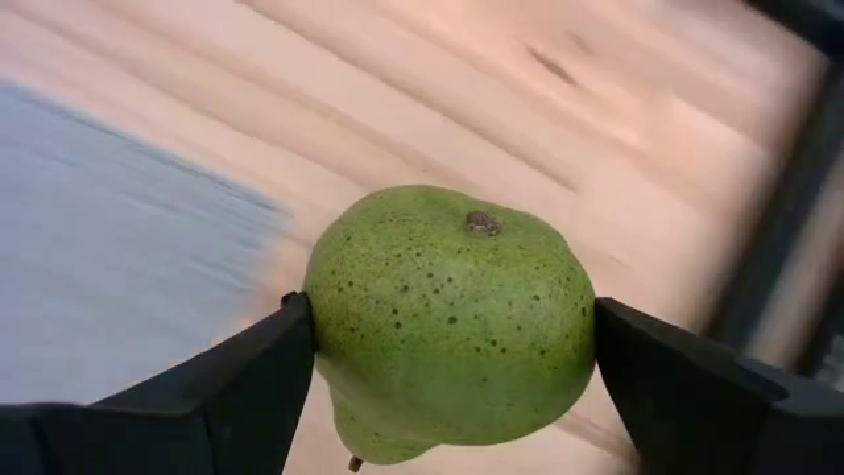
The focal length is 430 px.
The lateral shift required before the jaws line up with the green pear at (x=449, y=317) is 4 millimeters to the left.
